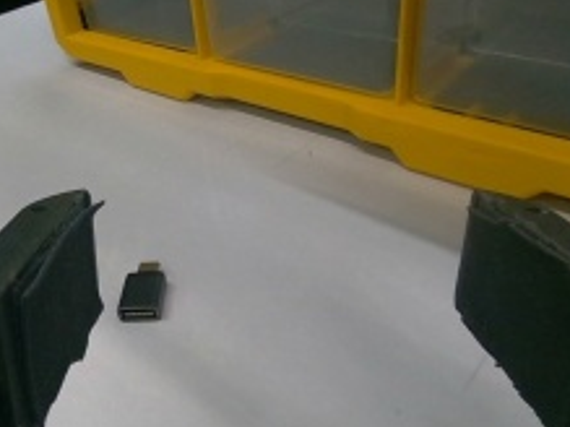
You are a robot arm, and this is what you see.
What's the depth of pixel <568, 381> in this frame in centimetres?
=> ~8.0 centimetres
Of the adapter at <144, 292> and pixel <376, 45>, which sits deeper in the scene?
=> Pixel <376, 45>
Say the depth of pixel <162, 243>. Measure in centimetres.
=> ~22.7 centimetres
